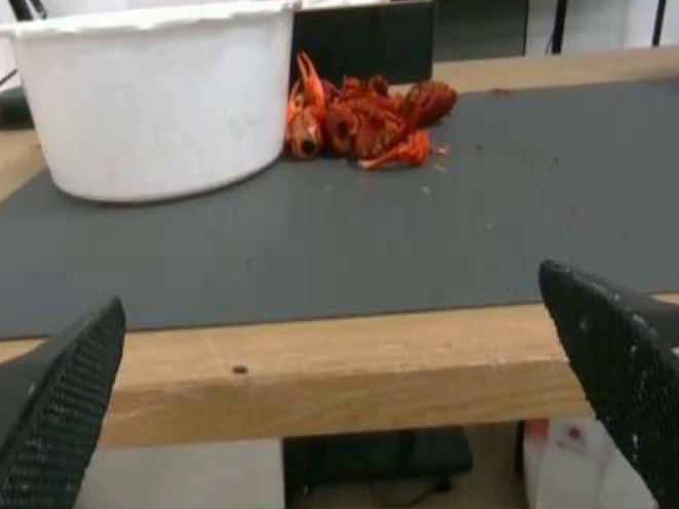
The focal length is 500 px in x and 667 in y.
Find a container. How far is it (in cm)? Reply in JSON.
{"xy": [155, 102], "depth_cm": 30.8}
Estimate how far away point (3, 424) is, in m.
0.076
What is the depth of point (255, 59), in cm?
32.1
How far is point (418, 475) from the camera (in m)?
1.180
